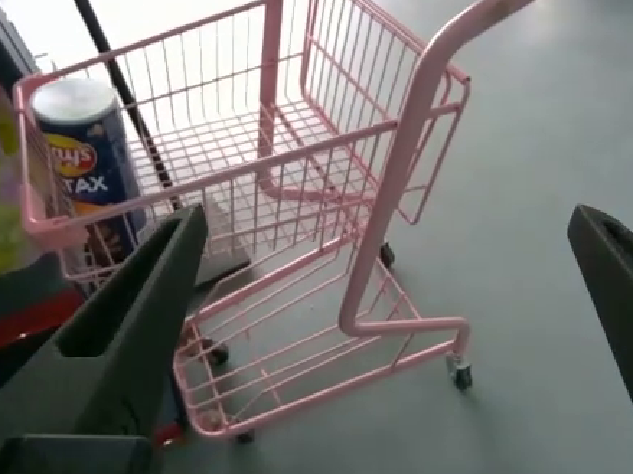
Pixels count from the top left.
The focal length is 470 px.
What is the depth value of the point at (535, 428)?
990 millimeters
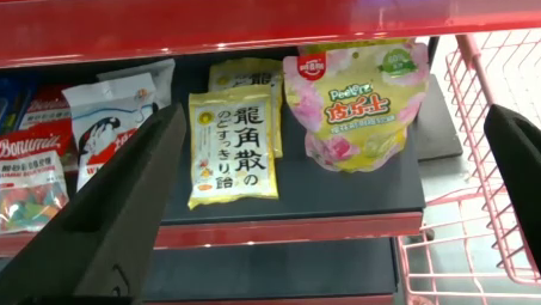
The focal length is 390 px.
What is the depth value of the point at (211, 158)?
594 millimeters
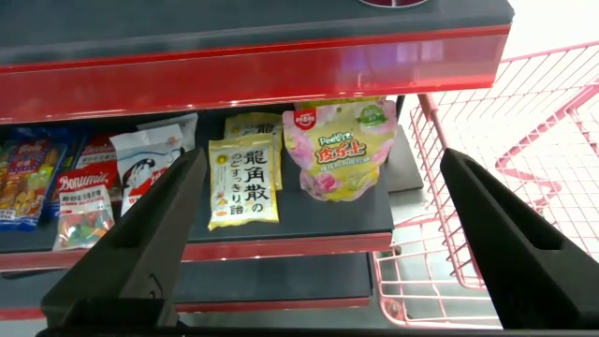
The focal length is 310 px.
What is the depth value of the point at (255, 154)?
617 millimeters
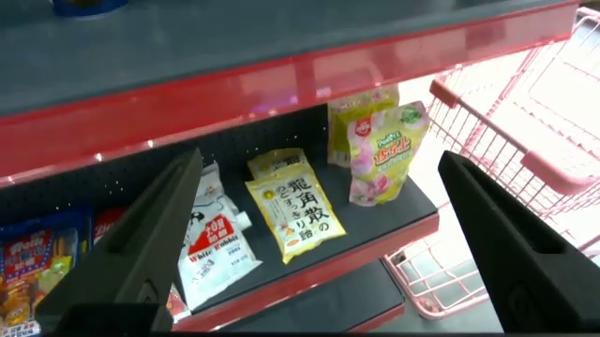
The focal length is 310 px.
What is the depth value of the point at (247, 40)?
237 millimeters
